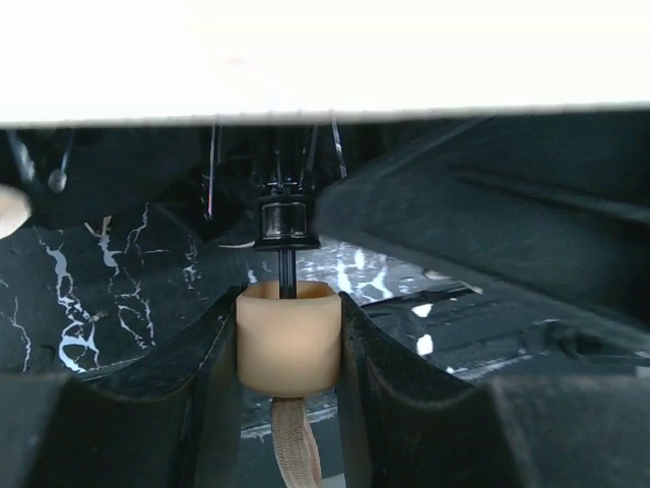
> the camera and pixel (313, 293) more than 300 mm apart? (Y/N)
N
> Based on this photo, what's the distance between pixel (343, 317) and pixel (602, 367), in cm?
35.2 cm
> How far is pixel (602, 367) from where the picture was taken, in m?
0.378 m
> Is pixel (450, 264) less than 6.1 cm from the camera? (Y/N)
N
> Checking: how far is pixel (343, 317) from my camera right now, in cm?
12.2 cm
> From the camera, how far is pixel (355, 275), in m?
0.331 m
